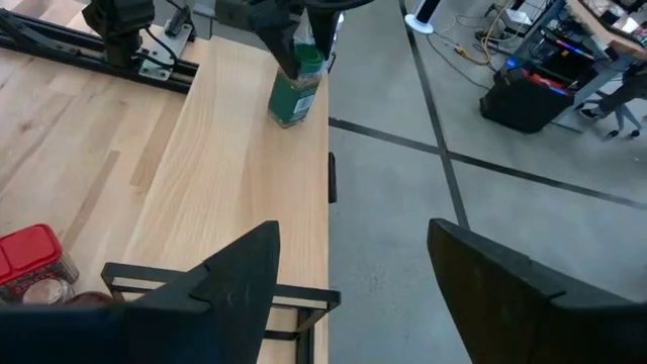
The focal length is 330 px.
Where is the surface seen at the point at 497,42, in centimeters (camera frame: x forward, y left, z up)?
(329.4, -177.6, 139.3)

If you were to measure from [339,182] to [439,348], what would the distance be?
0.849 m

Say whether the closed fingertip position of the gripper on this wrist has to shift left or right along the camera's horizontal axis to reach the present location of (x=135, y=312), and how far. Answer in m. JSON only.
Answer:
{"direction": "left", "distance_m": 0.033}

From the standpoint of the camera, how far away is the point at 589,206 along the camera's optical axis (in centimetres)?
226.1

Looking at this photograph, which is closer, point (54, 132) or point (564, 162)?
point (54, 132)

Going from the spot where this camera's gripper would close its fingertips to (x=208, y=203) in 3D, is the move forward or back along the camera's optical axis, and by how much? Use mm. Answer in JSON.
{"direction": "forward", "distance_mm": 247}

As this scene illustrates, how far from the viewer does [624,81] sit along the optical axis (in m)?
2.562

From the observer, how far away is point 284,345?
43.2 cm

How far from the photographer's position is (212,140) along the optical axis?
0.406 metres

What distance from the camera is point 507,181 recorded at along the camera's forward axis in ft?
7.013

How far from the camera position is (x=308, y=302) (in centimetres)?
31.0

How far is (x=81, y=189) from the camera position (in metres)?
0.461

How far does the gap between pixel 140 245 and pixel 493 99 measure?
2635 mm

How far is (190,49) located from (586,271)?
2.309 meters

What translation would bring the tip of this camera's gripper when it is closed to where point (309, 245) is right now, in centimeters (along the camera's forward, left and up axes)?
(25.9, 2.5, -5.4)

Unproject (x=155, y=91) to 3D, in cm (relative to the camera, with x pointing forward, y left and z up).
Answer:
(60.3, 30.9, 16.5)

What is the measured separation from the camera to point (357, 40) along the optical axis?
254.0cm

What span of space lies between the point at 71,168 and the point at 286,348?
0.400 meters

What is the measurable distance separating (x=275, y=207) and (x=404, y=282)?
1.229 metres

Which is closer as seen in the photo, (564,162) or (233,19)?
(233,19)

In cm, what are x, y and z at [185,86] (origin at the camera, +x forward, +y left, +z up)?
(61.2, 25.6, 17.6)

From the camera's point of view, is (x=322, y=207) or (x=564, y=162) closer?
(x=322, y=207)

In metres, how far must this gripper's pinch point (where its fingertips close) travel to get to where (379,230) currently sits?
1.504

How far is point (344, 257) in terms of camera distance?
56.28 inches

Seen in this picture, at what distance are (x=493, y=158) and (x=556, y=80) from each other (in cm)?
75.7

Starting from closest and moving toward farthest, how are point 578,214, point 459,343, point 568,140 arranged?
1. point 459,343
2. point 578,214
3. point 568,140

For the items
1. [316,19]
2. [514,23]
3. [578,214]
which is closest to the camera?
[316,19]
